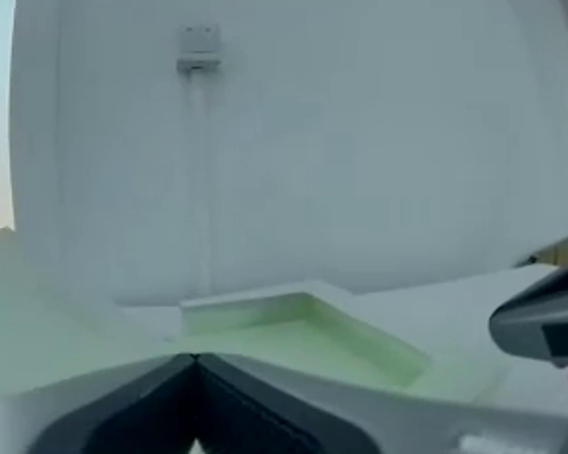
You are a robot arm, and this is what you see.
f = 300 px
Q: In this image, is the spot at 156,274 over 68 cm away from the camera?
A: No
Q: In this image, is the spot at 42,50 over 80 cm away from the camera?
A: No
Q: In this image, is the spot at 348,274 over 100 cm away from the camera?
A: No
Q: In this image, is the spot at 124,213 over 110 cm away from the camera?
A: No
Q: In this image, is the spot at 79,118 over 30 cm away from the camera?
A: Yes
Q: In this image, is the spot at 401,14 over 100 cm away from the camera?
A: No
